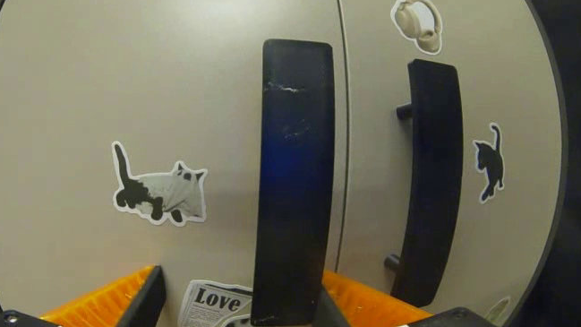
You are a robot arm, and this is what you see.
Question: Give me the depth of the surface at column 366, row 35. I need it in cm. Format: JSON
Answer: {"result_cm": 15.0}

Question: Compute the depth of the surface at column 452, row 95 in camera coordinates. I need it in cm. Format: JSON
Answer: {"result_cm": 11.6}

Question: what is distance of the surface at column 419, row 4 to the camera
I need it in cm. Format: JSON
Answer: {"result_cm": 15.9}

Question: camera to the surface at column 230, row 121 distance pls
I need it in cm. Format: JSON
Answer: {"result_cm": 13.7}

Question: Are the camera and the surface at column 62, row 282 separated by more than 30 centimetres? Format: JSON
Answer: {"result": false}

